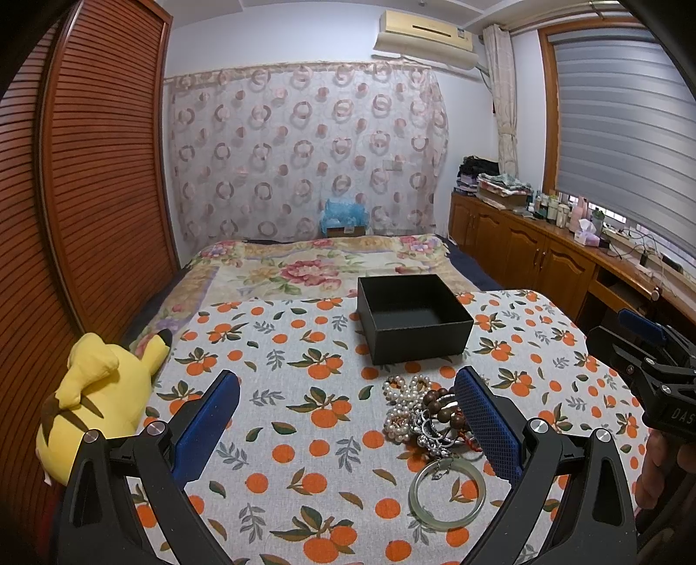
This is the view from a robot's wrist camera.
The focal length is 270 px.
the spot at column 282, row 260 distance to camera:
1329 mm.
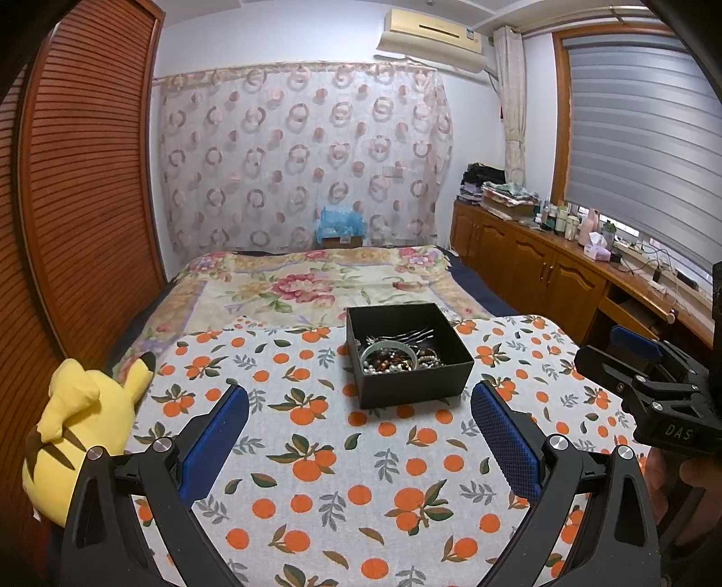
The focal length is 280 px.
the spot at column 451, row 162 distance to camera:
2026 mm.
